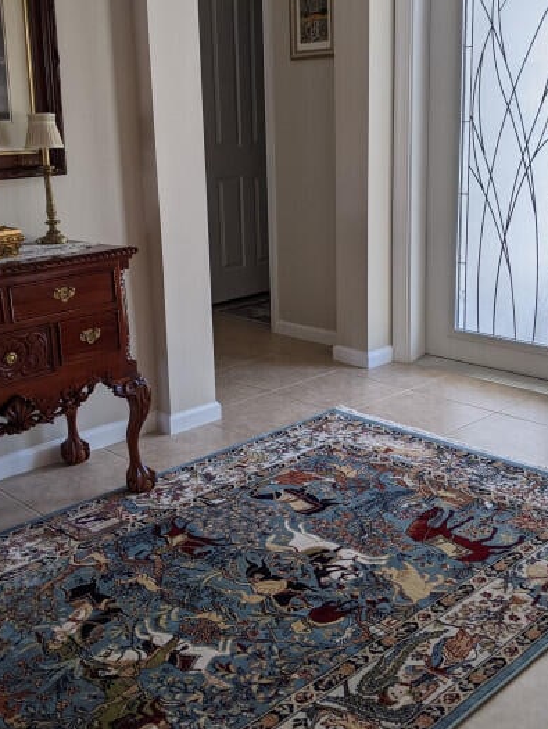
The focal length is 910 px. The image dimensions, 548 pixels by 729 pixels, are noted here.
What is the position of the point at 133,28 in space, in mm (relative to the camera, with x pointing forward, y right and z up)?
(3456, -540, 1296)

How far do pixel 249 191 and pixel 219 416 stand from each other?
8.56 feet

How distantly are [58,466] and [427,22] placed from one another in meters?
2.68

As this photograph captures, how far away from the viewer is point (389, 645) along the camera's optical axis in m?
2.33

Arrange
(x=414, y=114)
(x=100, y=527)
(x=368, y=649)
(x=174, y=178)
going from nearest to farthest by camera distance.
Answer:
1. (x=368, y=649)
2. (x=100, y=527)
3. (x=174, y=178)
4. (x=414, y=114)

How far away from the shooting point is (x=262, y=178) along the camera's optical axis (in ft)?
20.5

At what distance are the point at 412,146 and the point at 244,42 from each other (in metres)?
2.06

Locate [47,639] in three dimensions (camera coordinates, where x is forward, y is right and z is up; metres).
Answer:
(2.40, -0.58, -0.71)

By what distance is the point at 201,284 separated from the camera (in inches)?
149

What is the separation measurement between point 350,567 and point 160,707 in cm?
76

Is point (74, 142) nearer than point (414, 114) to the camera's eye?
Yes

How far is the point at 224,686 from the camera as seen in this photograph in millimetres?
2209

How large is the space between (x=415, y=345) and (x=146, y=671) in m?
2.77

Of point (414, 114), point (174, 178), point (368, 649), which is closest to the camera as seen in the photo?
point (368, 649)

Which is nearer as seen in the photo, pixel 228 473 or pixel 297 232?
pixel 228 473

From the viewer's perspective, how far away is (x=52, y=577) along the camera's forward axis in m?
2.70

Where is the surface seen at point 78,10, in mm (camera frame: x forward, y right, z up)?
(3286, -718, 1299)

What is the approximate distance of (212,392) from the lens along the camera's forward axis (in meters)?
3.95

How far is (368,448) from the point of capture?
357 cm

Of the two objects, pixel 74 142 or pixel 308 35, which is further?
pixel 308 35

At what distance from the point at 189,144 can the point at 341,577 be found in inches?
73.1

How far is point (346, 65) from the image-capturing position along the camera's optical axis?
4347 mm

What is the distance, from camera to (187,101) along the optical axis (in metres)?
3.58
